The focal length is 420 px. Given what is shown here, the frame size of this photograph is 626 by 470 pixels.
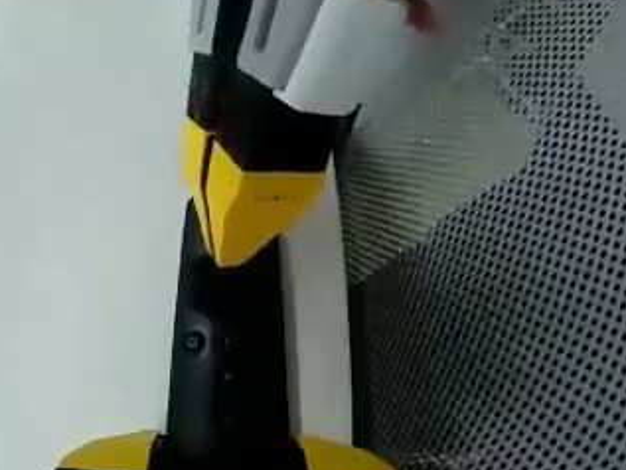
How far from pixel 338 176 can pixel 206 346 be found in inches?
4.99

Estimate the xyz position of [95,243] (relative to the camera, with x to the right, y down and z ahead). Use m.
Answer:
(-0.092, 0.004, 0.161)

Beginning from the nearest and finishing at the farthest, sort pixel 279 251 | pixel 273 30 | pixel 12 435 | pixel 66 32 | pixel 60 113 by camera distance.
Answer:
pixel 273 30 → pixel 12 435 → pixel 279 251 → pixel 60 113 → pixel 66 32

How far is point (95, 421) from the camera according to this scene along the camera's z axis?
118 millimetres

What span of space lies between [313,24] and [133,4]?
0.34 meters

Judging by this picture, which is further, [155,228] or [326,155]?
[155,228]

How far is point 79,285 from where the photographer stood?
0.15m

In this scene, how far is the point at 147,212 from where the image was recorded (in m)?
0.18

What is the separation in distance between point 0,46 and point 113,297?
285 mm

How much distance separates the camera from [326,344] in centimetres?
15.4

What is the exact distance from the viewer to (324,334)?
15.6 cm

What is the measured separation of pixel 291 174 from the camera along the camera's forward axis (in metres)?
0.11

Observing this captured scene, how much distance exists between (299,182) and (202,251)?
53 mm

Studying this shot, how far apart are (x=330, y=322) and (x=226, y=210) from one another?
69 millimetres

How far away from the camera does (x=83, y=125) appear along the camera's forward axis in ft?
0.68

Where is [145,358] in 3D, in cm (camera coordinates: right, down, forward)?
(-5.9, 4.5, 13.7)

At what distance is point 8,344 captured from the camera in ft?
0.41

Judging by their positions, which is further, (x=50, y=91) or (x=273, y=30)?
(x=50, y=91)

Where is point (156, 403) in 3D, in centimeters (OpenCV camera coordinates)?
(-5.2, 5.9, 12.8)

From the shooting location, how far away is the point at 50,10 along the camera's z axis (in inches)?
11.97

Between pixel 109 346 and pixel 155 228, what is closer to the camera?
pixel 109 346

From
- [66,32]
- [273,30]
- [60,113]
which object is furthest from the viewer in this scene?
[66,32]

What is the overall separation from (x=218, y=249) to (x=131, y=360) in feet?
0.18
